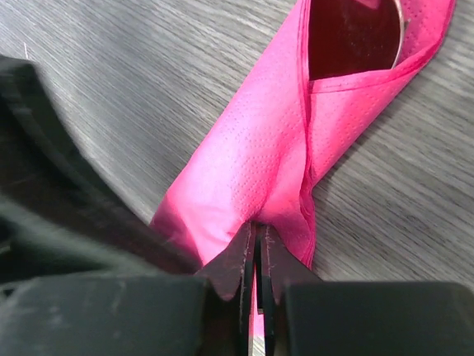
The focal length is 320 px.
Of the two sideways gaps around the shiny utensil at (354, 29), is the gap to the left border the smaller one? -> no
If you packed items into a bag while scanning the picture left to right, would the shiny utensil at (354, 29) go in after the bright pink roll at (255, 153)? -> yes
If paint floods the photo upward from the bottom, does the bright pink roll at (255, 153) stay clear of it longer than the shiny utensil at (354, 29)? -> no
